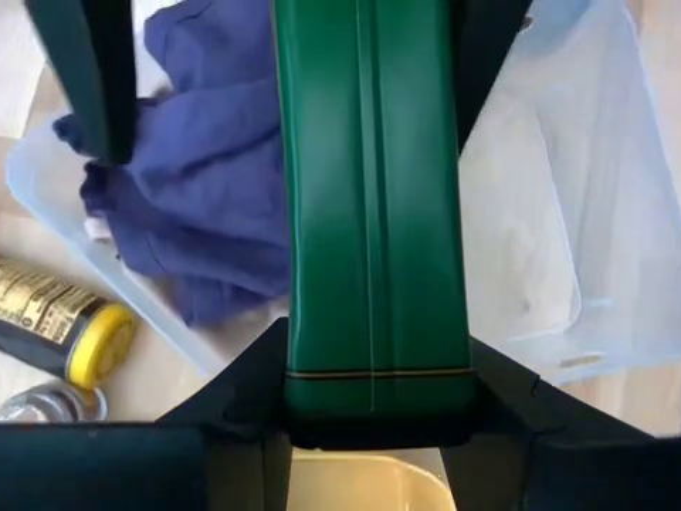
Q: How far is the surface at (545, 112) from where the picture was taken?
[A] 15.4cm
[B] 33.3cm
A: B
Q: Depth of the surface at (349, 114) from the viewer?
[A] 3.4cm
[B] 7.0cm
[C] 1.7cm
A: B
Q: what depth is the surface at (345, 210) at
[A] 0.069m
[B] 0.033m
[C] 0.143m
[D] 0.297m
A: A
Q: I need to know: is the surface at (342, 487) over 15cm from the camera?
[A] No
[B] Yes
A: B
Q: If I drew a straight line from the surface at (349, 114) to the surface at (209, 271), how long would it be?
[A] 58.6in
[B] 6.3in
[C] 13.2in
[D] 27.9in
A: B
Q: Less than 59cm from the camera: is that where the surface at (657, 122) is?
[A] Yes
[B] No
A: A
